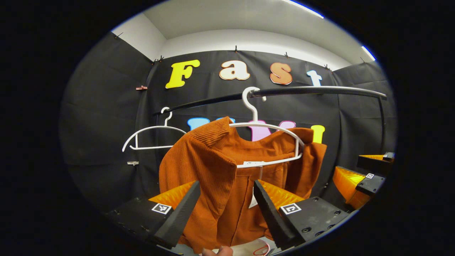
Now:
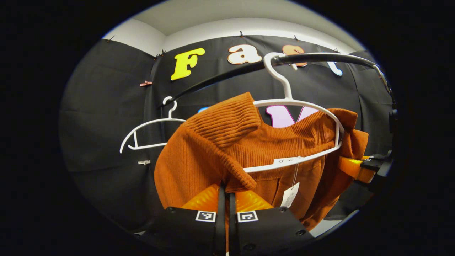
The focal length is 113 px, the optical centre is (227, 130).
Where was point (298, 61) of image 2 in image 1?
[269, 94]
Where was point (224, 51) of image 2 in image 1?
[217, 65]
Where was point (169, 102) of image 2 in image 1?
[166, 112]
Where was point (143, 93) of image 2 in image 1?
[138, 97]
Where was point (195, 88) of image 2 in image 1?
[191, 105]
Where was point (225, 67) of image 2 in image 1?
[216, 82]
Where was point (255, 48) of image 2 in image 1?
[246, 65]
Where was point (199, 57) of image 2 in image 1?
[194, 68]
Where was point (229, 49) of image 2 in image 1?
[222, 64]
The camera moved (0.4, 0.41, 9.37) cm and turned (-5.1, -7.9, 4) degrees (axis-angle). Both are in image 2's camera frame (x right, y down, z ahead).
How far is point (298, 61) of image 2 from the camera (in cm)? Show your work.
Match in image 1: (269, 94)
Lens distortion: too large to triangulate
Estimated depth: about 11.7 cm
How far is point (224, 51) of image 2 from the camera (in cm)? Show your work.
Match in image 1: (217, 65)
Lens distortion: too large to triangulate
Estimated depth: about 69.1 cm
